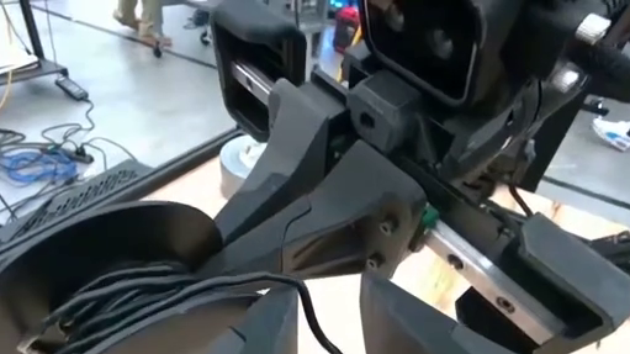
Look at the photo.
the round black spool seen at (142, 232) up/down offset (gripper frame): 15 millimetres up
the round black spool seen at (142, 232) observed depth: 114 millimetres
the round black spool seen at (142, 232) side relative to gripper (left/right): Left
